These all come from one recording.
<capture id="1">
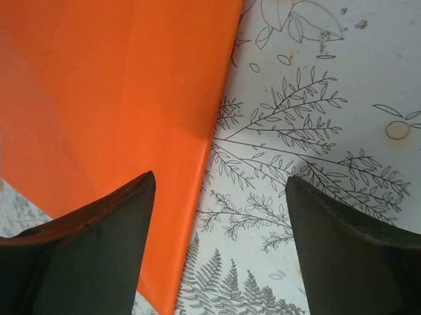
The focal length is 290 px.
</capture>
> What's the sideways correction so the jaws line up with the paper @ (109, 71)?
left: 7.7 cm
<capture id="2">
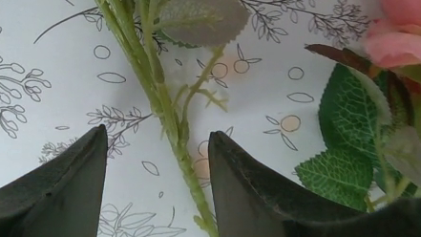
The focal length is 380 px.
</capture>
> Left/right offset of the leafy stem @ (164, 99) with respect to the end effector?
right: 0.3 cm
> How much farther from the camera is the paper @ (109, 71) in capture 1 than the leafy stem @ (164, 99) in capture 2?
5.0 cm
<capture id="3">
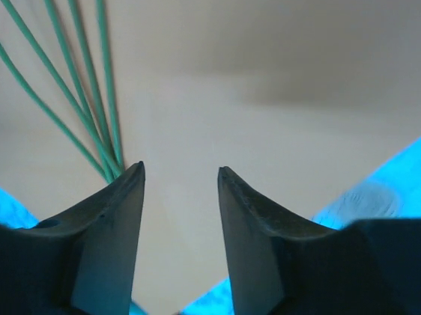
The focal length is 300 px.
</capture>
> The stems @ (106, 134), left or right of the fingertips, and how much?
left: 6.1 cm
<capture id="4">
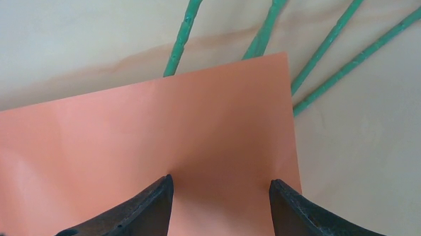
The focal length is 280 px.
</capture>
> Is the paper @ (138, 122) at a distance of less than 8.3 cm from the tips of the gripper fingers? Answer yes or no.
yes
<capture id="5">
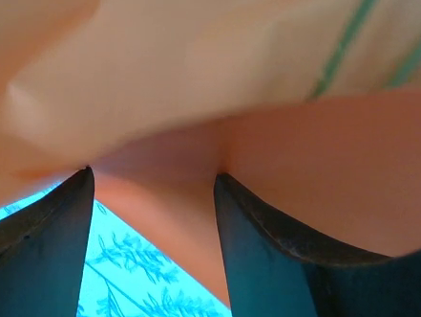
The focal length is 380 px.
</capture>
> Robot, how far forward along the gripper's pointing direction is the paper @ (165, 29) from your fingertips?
6.2 cm
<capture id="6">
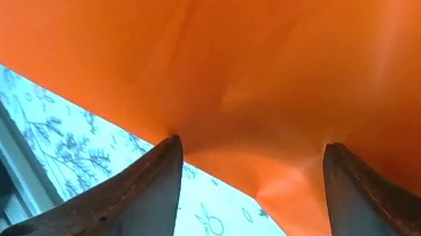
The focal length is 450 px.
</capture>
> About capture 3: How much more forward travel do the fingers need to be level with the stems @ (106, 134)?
7.0 cm
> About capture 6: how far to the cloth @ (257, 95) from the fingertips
1.8 cm
